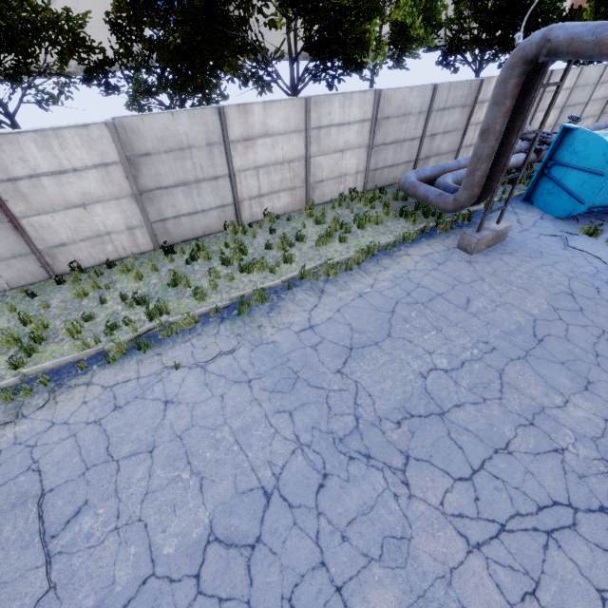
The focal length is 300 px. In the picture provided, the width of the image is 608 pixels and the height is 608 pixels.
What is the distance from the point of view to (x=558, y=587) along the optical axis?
388 cm

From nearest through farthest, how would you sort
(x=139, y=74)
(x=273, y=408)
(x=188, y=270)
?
(x=273, y=408) → (x=188, y=270) → (x=139, y=74)

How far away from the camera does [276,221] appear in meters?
11.4

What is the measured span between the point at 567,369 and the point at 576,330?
1.43 m

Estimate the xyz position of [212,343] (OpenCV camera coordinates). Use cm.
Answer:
(-209, 90, 693)

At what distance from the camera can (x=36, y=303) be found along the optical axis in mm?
8047

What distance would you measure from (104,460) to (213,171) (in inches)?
318

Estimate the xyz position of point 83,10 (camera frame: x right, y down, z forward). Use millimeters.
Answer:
(-35556, -47179, 48938)

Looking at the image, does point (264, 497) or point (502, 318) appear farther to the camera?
point (502, 318)

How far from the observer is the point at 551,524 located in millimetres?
4363

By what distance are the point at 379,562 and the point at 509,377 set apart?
14.1ft

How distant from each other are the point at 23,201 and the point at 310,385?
27.0 ft

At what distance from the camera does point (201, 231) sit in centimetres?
1042

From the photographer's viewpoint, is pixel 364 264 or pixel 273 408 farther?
pixel 364 264

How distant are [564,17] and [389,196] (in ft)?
70.1

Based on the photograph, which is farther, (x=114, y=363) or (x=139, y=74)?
(x=139, y=74)

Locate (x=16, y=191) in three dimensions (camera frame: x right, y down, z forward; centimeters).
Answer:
(-686, -269, 725)

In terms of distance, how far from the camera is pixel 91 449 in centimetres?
521

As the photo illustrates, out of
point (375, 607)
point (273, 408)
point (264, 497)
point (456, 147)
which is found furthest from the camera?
point (456, 147)

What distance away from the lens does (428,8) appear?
15.2 meters

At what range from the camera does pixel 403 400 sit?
585 cm

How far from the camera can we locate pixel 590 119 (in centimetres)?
2012

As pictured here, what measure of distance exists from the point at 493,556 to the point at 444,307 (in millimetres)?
5071
